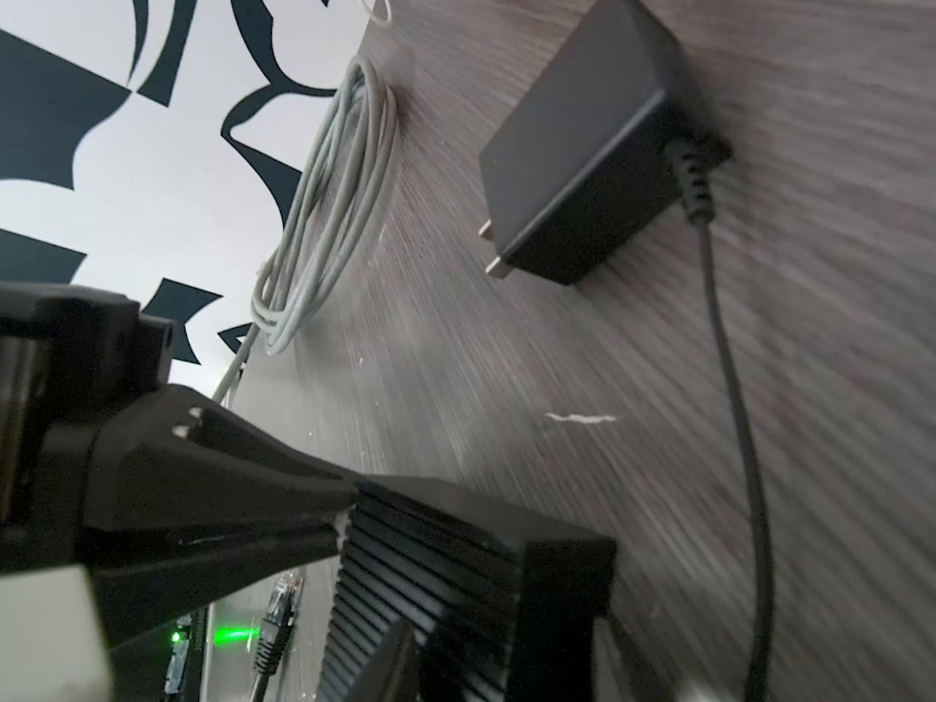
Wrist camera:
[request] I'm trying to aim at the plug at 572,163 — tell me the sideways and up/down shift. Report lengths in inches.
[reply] right by 0.6, then up by 3.0
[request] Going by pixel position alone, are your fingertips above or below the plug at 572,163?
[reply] below
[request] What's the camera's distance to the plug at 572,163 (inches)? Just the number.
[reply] 4.0
